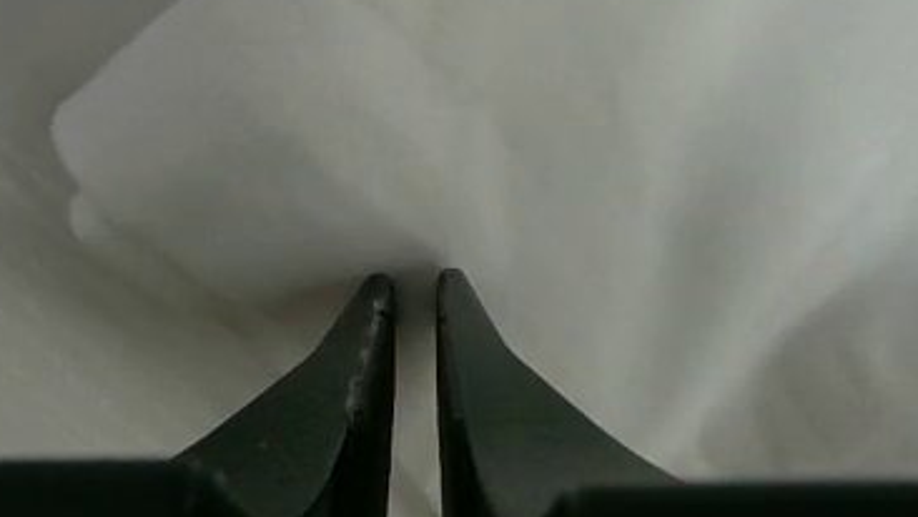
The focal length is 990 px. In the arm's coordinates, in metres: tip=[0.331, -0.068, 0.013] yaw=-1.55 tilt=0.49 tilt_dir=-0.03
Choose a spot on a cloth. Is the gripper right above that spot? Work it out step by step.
Cloth: pixel (746, 13)
Spot straight below the gripper: (406, 279)
Offset right in the image ≈ 0.049 m
Offset up in the image ≈ 0.042 m
Image right, in the arm's axes = (cos(yaw), sin(yaw)) = (cos(-1.55), sin(-1.55)) = (0.021, -1.000)
Image up, in the arm's axes = (-sin(yaw), cos(yaw)) = (1.000, 0.021)
Move = offset right × image right + offset up × image up = 0.049 × (0.021, -1.000) + 0.042 × (1.000, 0.021) = (0.043, -0.048) m
Target = tip + move = (0.331, -0.068) + (0.043, -0.048) = (0.374, -0.116) m
Distance to move = √(0.043² + (-0.048)²) = 0.064 m
Lined up (within 0.02 m)? 0.064 ≥ 0.02, so no
